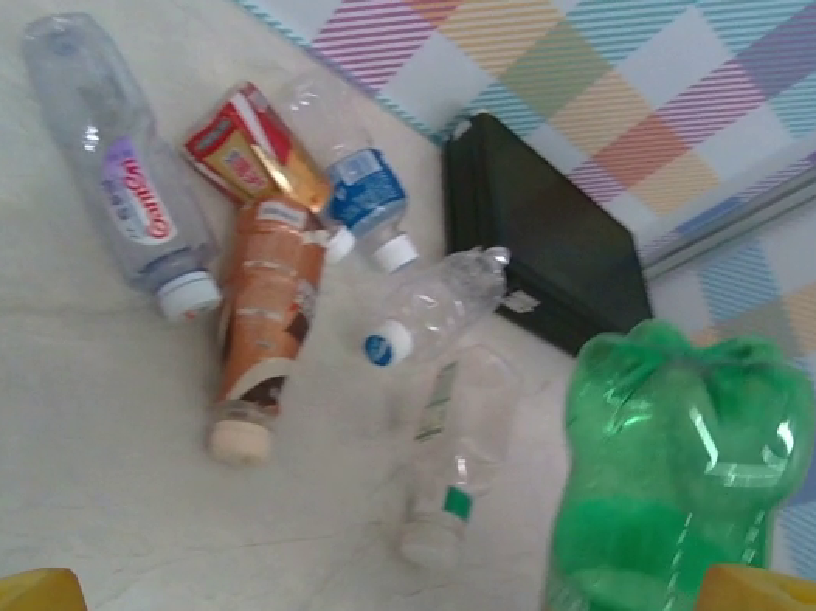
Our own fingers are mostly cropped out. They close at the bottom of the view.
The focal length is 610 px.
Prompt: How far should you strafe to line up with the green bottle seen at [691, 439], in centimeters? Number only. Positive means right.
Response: 7.5

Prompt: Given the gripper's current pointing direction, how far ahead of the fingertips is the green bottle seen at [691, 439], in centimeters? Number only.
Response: 5.8

